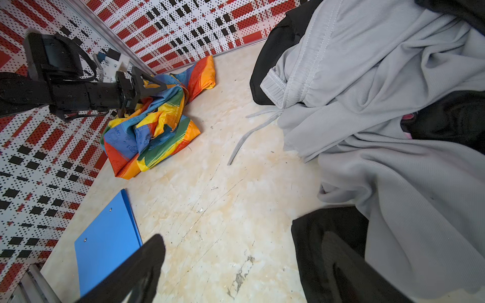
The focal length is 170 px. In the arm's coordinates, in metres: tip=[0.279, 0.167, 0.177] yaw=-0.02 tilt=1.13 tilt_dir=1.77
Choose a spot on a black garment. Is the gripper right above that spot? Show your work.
Black garment: at (287, 33)
Where the gripper would land: (298, 261)
Error right in the image ≈ 0.060 m (measured parallel to the ground, though from here the point appears left of the landing spot)
Error up in the image ≈ 0.365 m
Image right, in the arm's axes = (cos(yaw), sin(yaw)) = (cos(-0.02), sin(-0.02)) = (1.000, -0.020)
Image up, in the arm's axes = (-sin(yaw), cos(yaw)) = (0.020, 1.000)
Move = error right * image right + error up * image up = 0.060 * (1.000, -0.020) + 0.365 * (0.020, 1.000) = (0.067, 0.364) m
Target = tip + move = (0.279, 0.167) + (0.067, 0.364) = (0.346, 0.531) m
Length of the move = sqrt(0.067^2 + 0.364^2) = 0.370 m
Lined up (within 0.02 m)? 0.370 >= 0.02, so no
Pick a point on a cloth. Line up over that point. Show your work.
Cloth: at (140, 139)
Where the gripper would land: (298, 261)
Error right in the image ≈ -0.333 m
Error up in the image ≈ 0.251 m
Image right, in the arm's axes = (cos(yaw), sin(yaw)) = (cos(-0.02), sin(-0.02)) = (1.000, -0.020)
Image up, in the arm's axes = (-sin(yaw), cos(yaw)) = (0.020, 1.000)
Move = error right * image right + error up * image up = -0.333 * (1.000, -0.020) + 0.251 * (0.020, 1.000) = (-0.328, 0.258) m
Target = tip + move = (0.279, 0.167) + (-0.328, 0.258) = (-0.049, 0.425) m
Length of the move = sqrt((-0.328)^2 + 0.258^2) = 0.417 m
Lined up to begin with (within 0.02 m)? 0.417 >= 0.02, so no
